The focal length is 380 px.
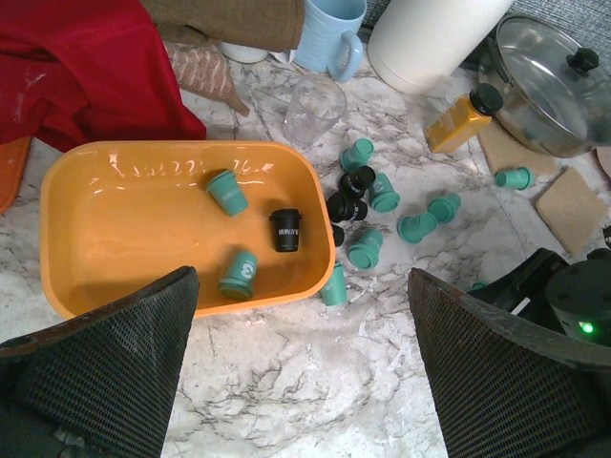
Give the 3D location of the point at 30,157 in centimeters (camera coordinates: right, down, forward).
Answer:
(-26.7, -7.0, 35.9)

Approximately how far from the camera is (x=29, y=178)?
0.352m

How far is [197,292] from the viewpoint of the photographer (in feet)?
0.491

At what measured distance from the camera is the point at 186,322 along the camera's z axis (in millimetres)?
138

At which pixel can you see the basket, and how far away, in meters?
(124,229), 0.362 meters

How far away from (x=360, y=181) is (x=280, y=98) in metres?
0.160

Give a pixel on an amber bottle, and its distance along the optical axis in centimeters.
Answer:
(461, 119), 49.2 centimeters

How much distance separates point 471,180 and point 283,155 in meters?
0.322

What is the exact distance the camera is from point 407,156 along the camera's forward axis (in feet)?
1.746

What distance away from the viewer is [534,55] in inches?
26.47

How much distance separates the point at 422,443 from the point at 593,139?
21.78 inches

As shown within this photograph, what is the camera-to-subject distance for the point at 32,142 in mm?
364

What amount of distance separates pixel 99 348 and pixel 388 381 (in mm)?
379

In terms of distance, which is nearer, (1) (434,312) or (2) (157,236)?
(1) (434,312)

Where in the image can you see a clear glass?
(315, 105)

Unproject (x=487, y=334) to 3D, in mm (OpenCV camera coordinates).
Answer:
(42, 24, 87)

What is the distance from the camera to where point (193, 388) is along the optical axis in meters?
0.338

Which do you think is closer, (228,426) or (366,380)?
(228,426)

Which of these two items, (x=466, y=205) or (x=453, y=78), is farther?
(x=453, y=78)

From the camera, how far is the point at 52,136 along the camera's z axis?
34.7 cm
